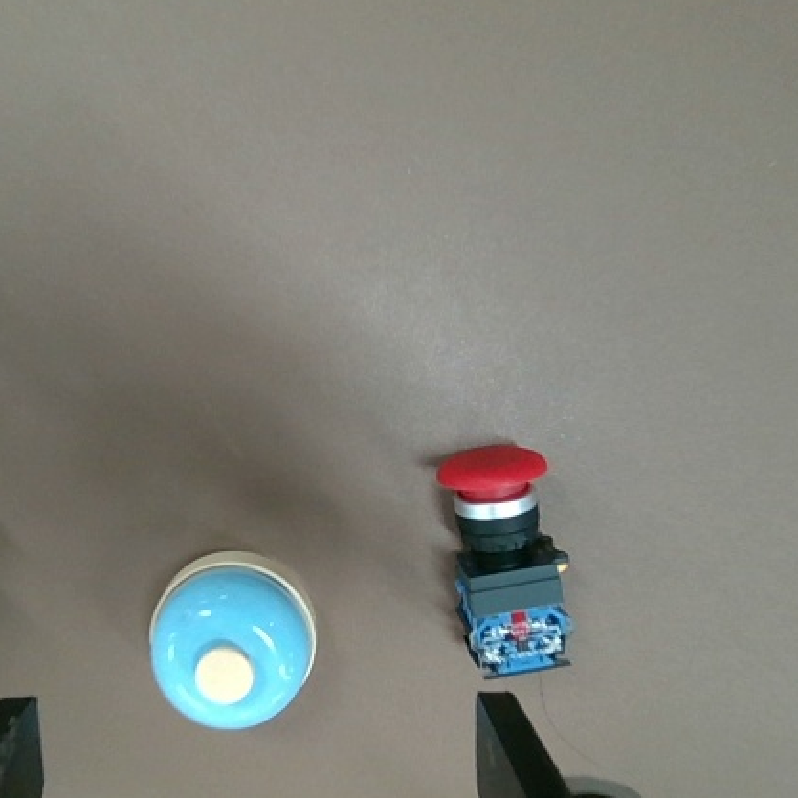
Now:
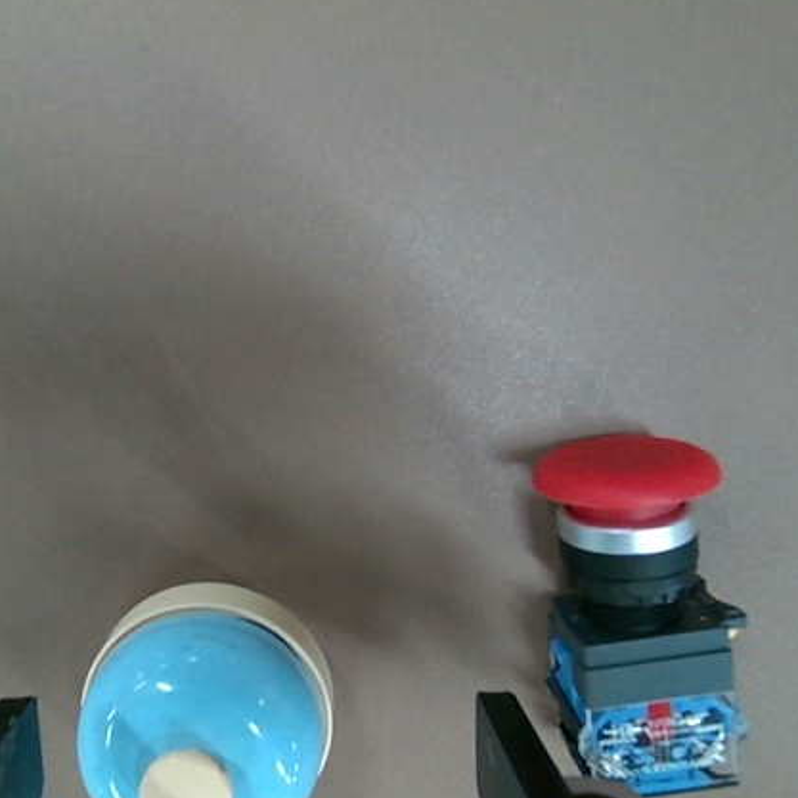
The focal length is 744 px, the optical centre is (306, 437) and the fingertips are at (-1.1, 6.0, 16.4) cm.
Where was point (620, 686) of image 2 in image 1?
[494, 602]
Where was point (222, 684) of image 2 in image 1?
[244, 611]
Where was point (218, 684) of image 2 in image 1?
[241, 611]
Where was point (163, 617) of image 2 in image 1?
[204, 571]
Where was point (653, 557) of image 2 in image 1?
[508, 520]
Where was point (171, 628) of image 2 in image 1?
[209, 578]
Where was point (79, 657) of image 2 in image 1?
[145, 604]
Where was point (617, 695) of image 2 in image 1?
[491, 608]
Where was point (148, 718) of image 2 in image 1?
[197, 632]
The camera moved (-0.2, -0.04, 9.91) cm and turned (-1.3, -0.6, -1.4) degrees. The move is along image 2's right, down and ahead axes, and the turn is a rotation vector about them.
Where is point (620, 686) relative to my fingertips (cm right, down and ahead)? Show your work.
Same point in image 1: (494, 602)
Lens distortion: small
Corrected for the turn = (494, 602) rotated by (1.3, 0.6, 1.4) degrees = (498, 589)
Parallax in x = 498 - 620 = -122 px
Pixels from centre = 498 - 306 = 192 px
Depth = (focal length * move right - pixels from centre * move ahead) / parallax = (744 * (-0.2) - 192 * 9.91) / (-122) = (-148.8 - 1902.72) / (-122) = -2051.52 / (-122) = 16.8 cm
Right of the camera = (x - centre x) * depth / focal length = (620 - 306) * 16.8 / 744 = 7.1 cm
Down from the camera = (y - centre y) * depth / focal length = (686 - 437) * 16.8 / 744 = 5.6 cm
Offset = (right, down, depth) - fingertips = (7.1, 5.6, 16.8) - (-1.1, 6.0, 16.4) = (8.2, -0.4, 0.4) cm
Between the fingers? no
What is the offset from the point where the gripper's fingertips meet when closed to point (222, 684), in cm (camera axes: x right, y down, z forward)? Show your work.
Same point in image 1: (244, 611)
Lens distortion: small
Corrected for the turn = (244, 611) rotated by (1.3, 0.6, 1.4) degrees = (248, 592)
Parallax in y = 592 - 684 = -92 px
Pixels from centre = 592 - 437 = 155 px
Depth = (focal length * move down - pixels from centre * move ahead) / parallax = (744 * (-0.04) - 155 * 9.91) / (-92) = (-29.76 - 1536.05) / (-92) = -1565.81 / (-92) = 17.0 cm
Right of the camera = (x - centre x) * depth / focal length = (222 - 306) * 17.0 / 744 = -1.9 cm
Down from the camera = (y - centre y) * depth / focal length = (684 - 437) * 17.0 / 744 = 5.6 cm
Offset = (right, down, depth) - fingertips = (-1.9, 5.6, 17.0) - (-1.1, 6.0, 16.4) = (-0.8, -0.4, 0.6) cm
Between the fingers? maybe
